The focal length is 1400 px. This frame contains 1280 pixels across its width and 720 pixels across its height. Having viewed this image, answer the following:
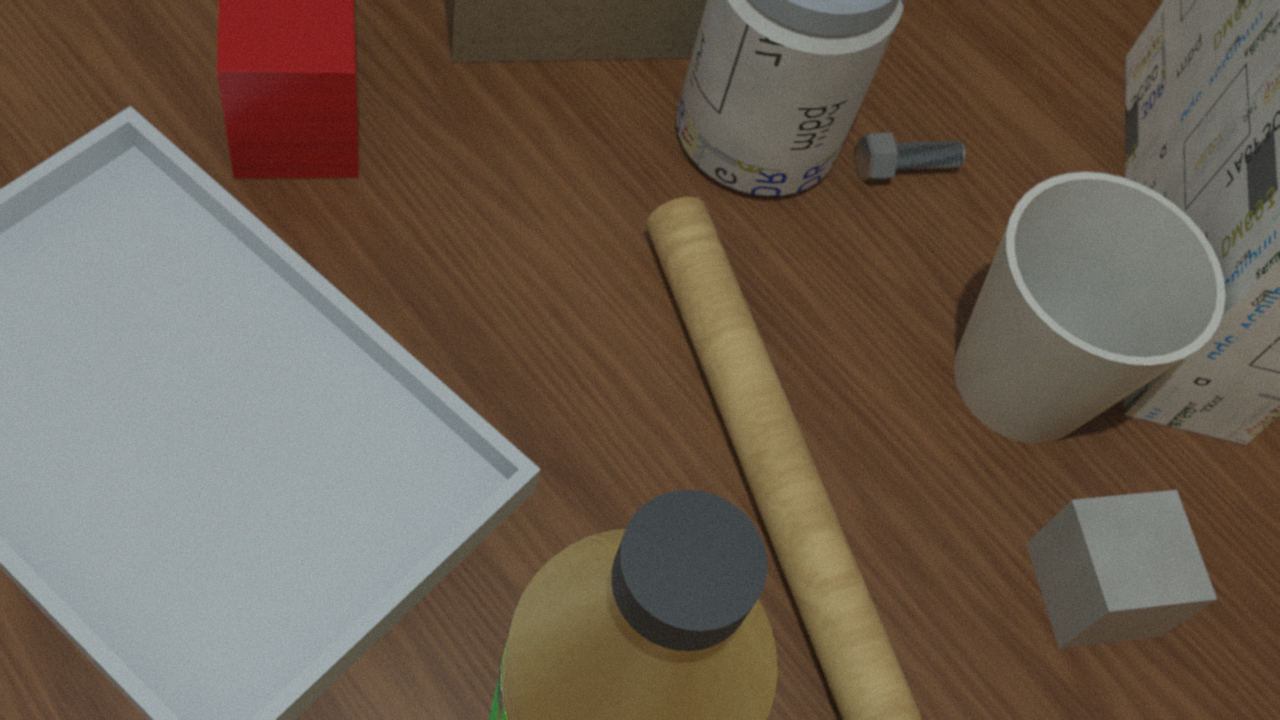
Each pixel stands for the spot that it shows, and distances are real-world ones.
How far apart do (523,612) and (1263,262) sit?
297mm

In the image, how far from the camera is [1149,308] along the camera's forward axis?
0.532m

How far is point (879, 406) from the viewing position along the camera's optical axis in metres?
0.551

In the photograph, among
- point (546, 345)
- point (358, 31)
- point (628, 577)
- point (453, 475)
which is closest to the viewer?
point (628, 577)

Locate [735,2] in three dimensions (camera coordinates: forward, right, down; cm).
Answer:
(51.5, 3.5, -13.1)

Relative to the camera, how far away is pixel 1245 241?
0.496 metres

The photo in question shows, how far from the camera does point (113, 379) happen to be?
503 mm

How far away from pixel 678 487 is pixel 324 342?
142 millimetres

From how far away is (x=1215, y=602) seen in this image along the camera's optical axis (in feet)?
1.745

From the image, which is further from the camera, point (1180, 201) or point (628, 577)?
point (1180, 201)

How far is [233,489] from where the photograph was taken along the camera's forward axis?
19.28 inches

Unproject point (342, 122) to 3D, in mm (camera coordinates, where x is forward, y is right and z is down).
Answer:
(533, -113, -90)

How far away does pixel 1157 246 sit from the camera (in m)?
0.522

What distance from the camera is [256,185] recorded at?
55.6 centimetres

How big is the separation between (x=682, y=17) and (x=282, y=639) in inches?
12.04

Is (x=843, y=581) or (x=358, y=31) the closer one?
(x=843, y=581)

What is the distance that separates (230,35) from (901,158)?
0.908 feet
